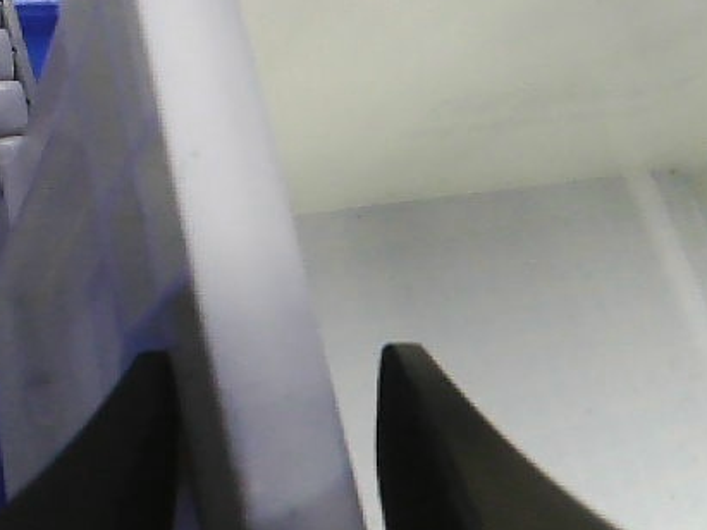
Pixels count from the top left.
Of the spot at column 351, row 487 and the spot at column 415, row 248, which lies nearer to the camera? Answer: The spot at column 351, row 487 is in front.
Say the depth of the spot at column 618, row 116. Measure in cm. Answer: Close to 35.8 centimeters.
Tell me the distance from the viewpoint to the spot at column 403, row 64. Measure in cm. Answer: Looks like 26.8 centimeters.
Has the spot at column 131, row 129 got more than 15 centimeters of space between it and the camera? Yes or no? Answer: No.
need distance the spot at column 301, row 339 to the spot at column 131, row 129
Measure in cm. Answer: Looks like 4.0 centimeters.
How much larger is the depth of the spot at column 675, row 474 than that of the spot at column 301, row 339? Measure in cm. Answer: Around 30.0 centimeters, I think.
